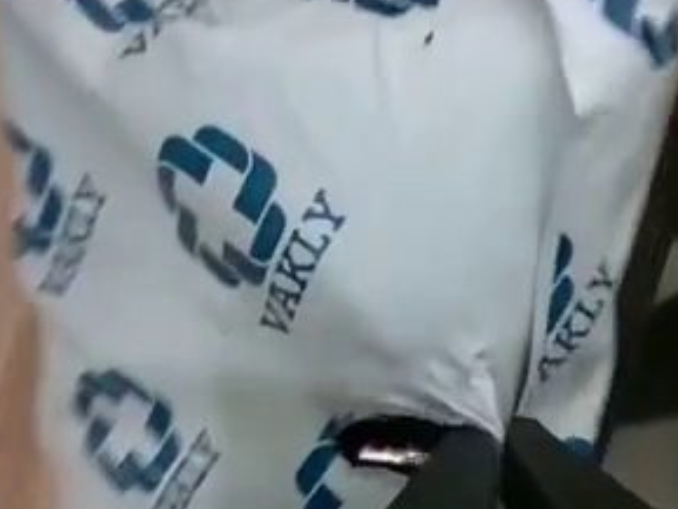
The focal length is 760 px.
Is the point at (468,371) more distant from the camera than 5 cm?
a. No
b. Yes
b
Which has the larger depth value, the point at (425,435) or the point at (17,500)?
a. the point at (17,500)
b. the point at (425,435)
a
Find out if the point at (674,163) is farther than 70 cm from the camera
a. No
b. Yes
a
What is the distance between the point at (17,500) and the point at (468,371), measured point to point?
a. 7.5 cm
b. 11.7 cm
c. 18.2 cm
c
